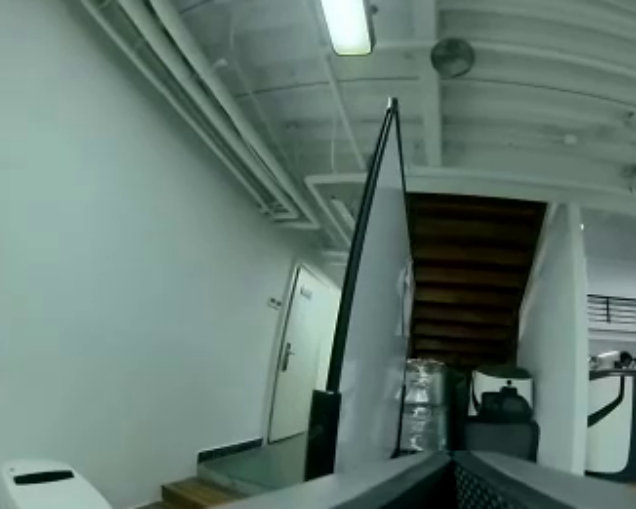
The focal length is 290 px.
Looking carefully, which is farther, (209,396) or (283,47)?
(209,396)

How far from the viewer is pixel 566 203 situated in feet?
5.58

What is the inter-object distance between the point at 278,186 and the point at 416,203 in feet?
3.78

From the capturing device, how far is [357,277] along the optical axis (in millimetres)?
431

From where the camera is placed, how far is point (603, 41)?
2.929ft

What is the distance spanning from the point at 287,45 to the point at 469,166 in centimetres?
142.1

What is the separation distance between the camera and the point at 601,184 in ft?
4.81

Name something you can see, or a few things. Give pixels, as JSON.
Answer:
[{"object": "whiteboard", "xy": [377, 324]}]

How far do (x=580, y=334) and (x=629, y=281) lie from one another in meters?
5.51

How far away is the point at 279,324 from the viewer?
329.4cm

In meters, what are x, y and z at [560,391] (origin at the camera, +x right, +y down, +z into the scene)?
(1.622, 0.952, 1.419)

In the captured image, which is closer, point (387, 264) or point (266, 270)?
point (387, 264)

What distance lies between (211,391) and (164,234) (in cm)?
124.5

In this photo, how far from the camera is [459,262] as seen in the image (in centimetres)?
259.8

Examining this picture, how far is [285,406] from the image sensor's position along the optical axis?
3.25m

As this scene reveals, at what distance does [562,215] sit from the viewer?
1.76 m

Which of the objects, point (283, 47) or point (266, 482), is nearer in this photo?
point (283, 47)

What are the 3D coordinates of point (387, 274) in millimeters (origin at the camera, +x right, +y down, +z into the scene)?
(158, 44, 682)
